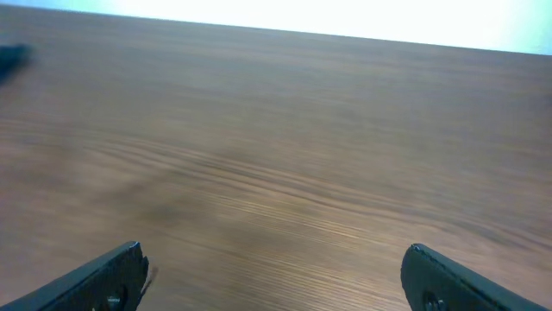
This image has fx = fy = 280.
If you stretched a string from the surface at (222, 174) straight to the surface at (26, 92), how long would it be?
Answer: ~370 millimeters
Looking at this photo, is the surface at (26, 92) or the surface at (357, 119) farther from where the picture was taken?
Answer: the surface at (26, 92)
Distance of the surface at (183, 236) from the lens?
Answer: ~251 millimeters
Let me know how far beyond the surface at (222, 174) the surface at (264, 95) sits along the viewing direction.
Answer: ~107 millimeters
